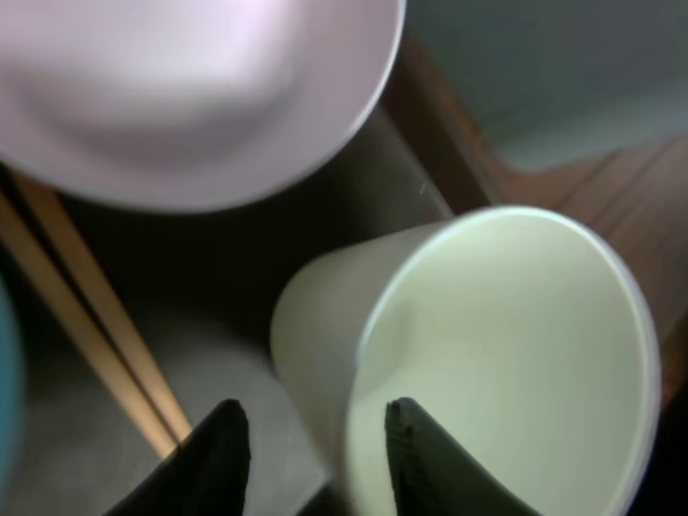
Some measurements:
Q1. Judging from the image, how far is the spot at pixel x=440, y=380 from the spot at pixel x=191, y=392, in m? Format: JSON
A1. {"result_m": 0.082}

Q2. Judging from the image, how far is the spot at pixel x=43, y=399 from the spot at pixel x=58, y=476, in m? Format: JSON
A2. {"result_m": 0.024}

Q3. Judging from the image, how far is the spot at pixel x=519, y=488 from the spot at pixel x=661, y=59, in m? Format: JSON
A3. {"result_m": 0.124}

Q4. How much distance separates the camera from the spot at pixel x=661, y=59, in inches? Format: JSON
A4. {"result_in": 5.3}

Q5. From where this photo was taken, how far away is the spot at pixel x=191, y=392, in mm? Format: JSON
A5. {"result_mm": 145}

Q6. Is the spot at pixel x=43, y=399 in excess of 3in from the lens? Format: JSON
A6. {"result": true}

